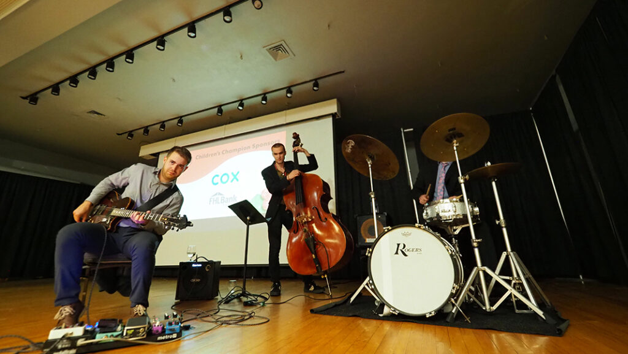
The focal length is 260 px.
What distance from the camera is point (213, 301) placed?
247cm

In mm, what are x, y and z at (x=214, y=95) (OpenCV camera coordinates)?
(-1693, -1386, 4395)

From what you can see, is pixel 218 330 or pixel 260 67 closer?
pixel 218 330

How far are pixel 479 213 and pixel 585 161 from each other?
2454 mm

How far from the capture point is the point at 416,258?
158cm

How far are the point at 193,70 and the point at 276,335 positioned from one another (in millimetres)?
3772

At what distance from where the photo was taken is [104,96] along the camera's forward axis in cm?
435

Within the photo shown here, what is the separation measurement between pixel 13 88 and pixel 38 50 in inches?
55.8

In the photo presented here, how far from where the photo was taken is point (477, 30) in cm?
309

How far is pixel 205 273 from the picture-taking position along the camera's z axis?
265cm

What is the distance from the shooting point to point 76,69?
12.1ft

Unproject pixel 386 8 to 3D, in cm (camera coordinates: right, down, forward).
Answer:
(79, -184, 282)

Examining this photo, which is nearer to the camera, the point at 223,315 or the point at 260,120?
the point at 223,315

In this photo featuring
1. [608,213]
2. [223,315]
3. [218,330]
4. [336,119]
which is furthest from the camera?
[336,119]

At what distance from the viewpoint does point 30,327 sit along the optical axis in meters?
1.60

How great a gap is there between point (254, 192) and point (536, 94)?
4.90 metres

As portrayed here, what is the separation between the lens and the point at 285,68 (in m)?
3.78

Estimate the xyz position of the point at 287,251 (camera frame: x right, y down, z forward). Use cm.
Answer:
(-25, 68, 238)

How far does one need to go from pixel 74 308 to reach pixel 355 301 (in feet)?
6.01

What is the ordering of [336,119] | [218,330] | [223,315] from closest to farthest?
[218,330], [223,315], [336,119]

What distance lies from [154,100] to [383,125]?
4.29 meters

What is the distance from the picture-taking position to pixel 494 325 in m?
1.41

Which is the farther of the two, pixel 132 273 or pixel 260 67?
pixel 260 67
